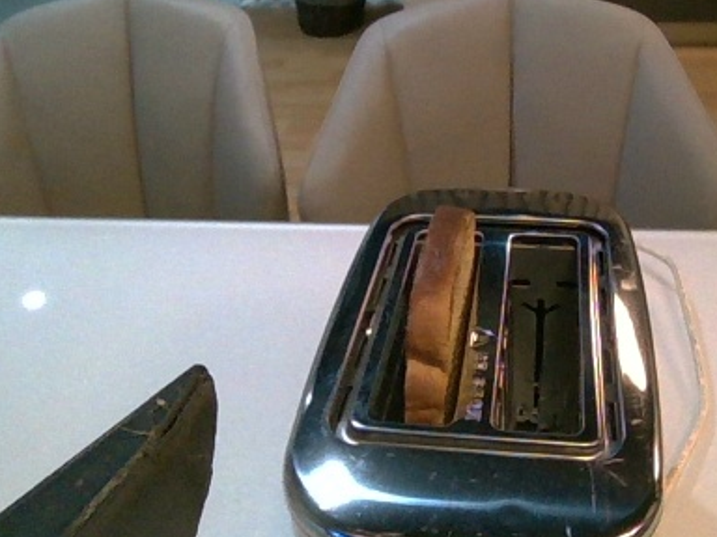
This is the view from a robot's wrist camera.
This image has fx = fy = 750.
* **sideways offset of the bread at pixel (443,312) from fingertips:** Left by 15 mm
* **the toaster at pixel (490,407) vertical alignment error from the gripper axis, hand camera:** Down by 144 mm
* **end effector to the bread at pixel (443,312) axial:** 175 mm
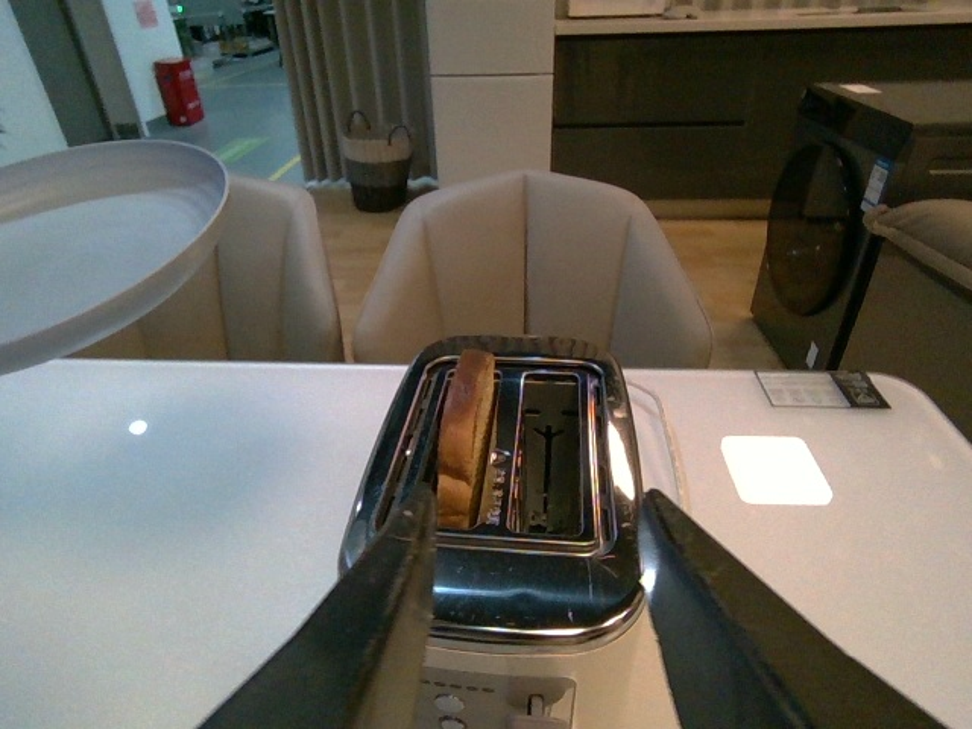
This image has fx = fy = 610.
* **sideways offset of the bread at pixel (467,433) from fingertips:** Left by 18 mm
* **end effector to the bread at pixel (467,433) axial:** 175 mm
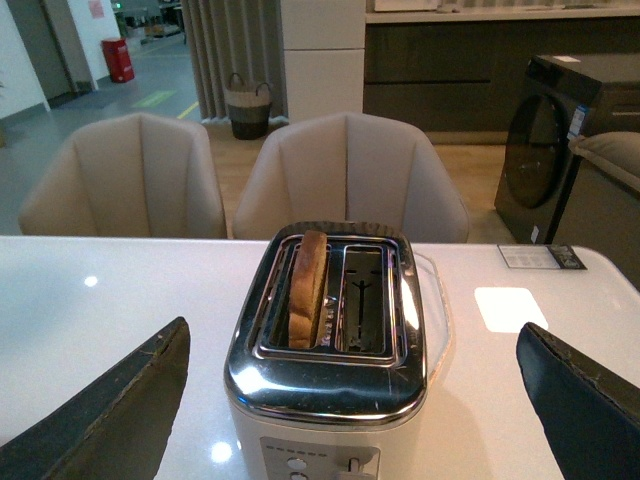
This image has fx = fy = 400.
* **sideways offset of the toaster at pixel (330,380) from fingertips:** Left by 1 mm
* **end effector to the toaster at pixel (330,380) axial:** 111 mm
